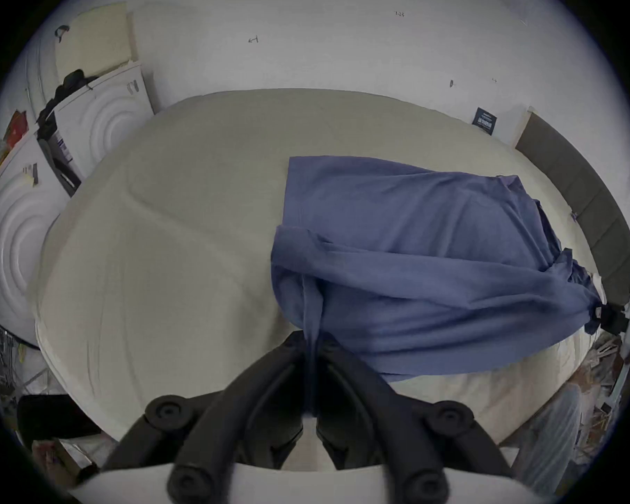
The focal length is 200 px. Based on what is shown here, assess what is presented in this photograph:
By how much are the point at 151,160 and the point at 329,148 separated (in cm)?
40.5

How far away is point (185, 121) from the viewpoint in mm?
461

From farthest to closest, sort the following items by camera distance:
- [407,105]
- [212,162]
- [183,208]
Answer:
[407,105] → [212,162] → [183,208]

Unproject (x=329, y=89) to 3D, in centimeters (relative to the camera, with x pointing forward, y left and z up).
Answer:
(74.0, -7.6, 78.8)

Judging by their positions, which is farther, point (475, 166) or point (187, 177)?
point (475, 166)

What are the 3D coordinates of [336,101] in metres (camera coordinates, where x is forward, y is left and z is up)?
(0.550, -0.078, 0.519)

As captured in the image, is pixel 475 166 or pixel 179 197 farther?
pixel 475 166

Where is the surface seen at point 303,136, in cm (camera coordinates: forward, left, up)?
(34.9, 2.1, 23.0)

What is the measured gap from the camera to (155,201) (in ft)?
0.81

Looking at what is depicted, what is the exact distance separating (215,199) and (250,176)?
63 mm

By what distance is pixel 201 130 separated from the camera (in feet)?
1.29

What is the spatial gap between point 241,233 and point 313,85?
950 mm

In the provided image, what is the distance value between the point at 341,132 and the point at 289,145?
13.0 cm

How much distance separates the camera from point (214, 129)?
386mm

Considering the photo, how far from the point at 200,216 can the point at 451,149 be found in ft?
1.94

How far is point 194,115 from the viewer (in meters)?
0.49

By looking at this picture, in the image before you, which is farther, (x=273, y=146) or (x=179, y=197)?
(x=273, y=146)

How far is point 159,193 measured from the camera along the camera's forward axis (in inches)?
10.01

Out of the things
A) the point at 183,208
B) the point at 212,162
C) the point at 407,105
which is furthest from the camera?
the point at 407,105

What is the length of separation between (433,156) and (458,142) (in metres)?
0.24

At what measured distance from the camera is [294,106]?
0.48 meters

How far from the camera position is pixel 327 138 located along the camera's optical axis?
347 millimetres

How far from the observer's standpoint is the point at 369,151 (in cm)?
32.7
